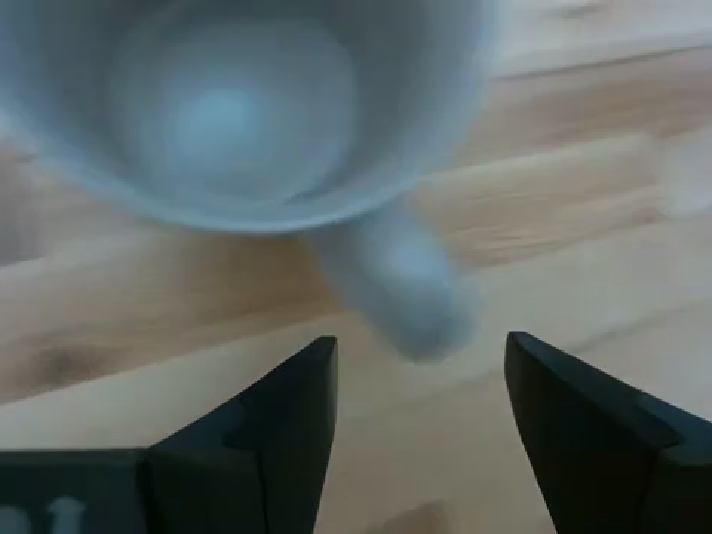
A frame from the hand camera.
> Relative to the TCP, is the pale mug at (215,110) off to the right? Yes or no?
No.
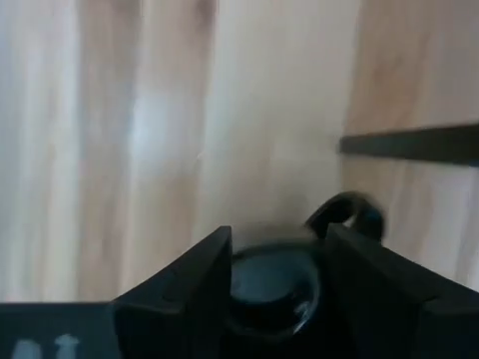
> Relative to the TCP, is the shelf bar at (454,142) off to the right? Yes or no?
Yes.
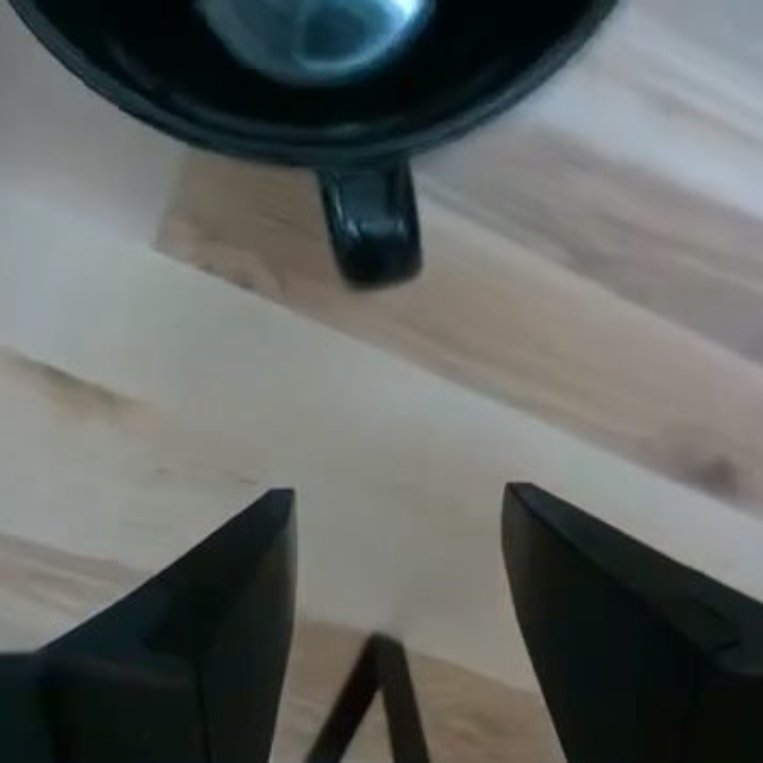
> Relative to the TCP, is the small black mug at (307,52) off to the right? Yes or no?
No.
